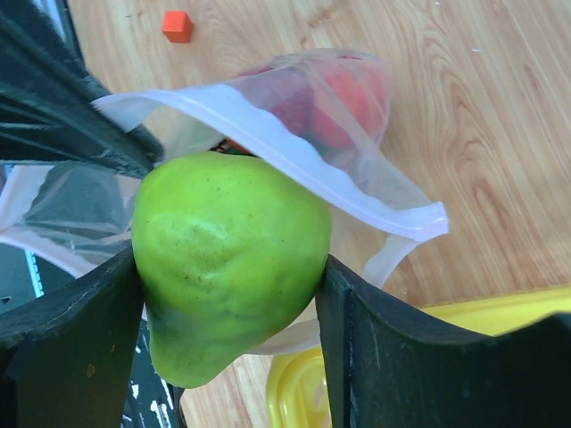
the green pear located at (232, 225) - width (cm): 6.0
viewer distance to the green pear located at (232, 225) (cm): 10.8
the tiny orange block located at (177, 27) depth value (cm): 43.1
